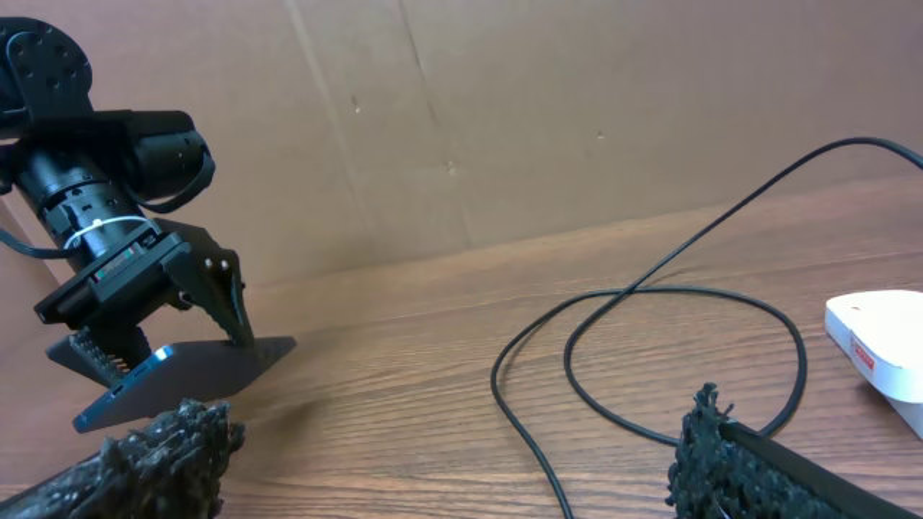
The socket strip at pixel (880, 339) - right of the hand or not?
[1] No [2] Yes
[2] Yes
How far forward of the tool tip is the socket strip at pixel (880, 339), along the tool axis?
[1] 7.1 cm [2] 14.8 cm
[2] 14.8 cm
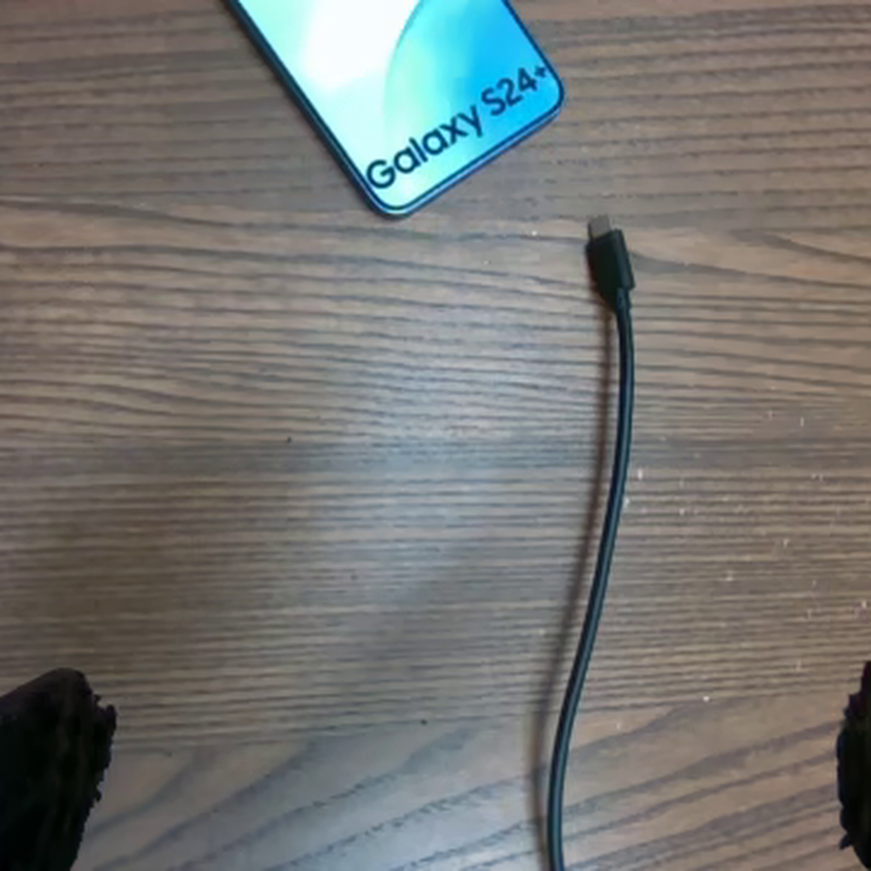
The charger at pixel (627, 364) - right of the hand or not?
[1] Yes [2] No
[1] Yes
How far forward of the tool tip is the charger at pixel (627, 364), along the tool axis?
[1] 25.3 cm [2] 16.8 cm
[2] 16.8 cm
